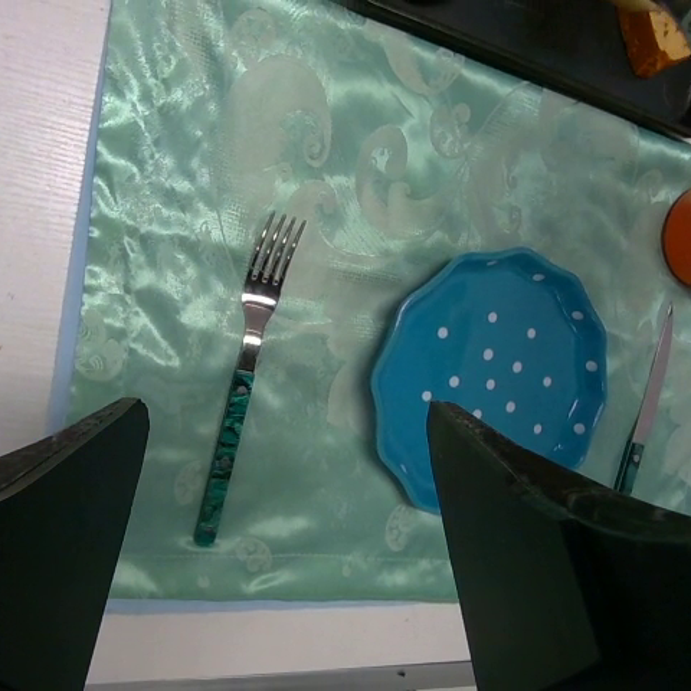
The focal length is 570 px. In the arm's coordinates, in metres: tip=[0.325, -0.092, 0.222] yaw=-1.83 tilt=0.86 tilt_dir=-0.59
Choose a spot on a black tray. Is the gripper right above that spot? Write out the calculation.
Black tray: at (560, 43)
Where the gripper would land: (177, 352)
Offset right in the picture ≈ 0.272 m
Offset up in the picture ≈ 0.218 m
Picture right, in the arm's axes = (cos(yaw), sin(yaw)) = (cos(-1.83), sin(-1.83)) = (-0.256, -0.967)
Picture up, in the arm's axes = (-sin(yaw), cos(yaw)) = (0.967, -0.256)
Move = offset right · picture right + offset up · picture up = 0.272 · (-0.256, -0.967) + 0.218 · (0.967, -0.256) = (0.141, -0.319) m
New position = tip + move = (0.325, -0.092) + (0.141, -0.319) = (0.466, -0.411) m
Length of the move = √(0.141² + (-0.319)²) = 0.349 m
Lined up (within 0.02 m)? 0.349 ≥ 0.02, so no
